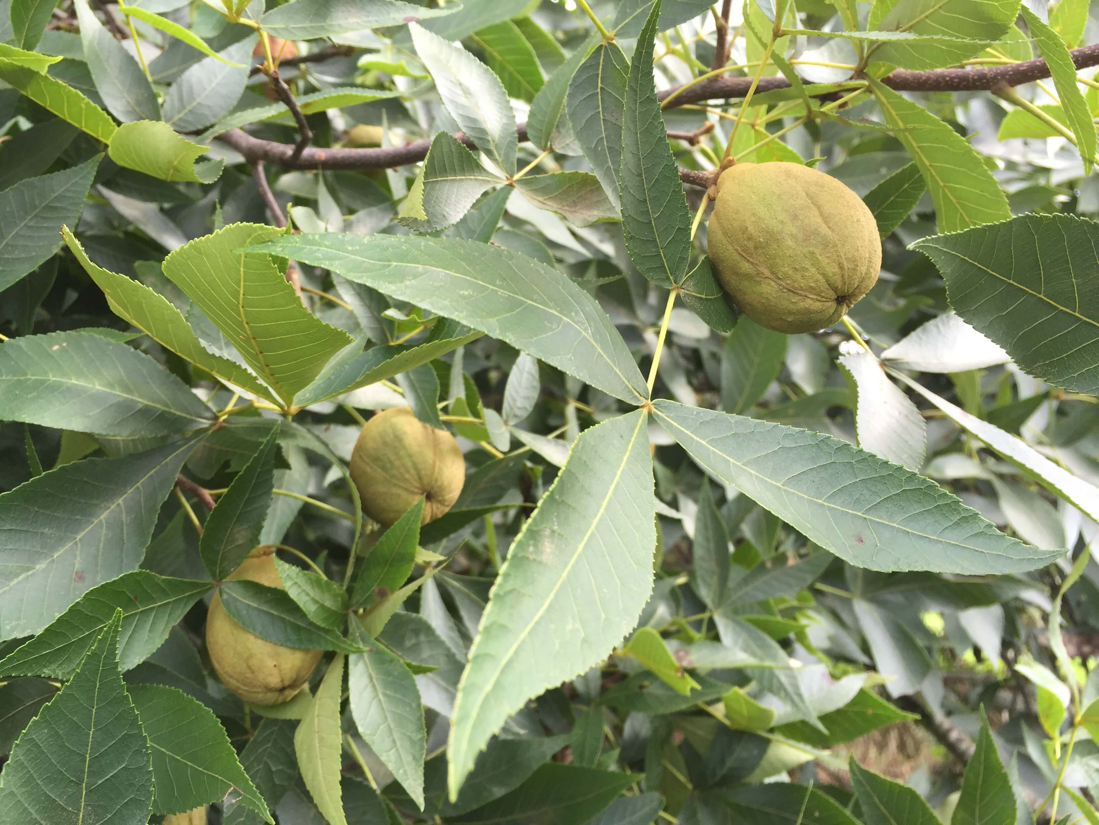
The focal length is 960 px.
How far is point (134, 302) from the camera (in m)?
0.234
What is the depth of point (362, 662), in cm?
25.9
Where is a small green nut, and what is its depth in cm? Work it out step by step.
Location: (791, 245)
Endpoints: (719, 177), (853, 303)
Size in the image = √((853 - 719)² + (303 - 177)²) = 184 px
Physical size ≈ 4.6 cm
Depth = focal length × physical size / size in the image = 960 × 4.6 / 184 = 24.0 cm
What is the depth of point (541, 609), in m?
0.177
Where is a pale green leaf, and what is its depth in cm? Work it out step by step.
Location: (846, 495)
Endpoints: (658, 419), (1034, 568)
Size in the image = √((1034 - 658)² + (568 - 419)²) = 404 px
Physical size ≈ 8.8 cm
Depth = focal length × physical size / size in the image = 960 × 8.8 / 404 = 20.9 cm
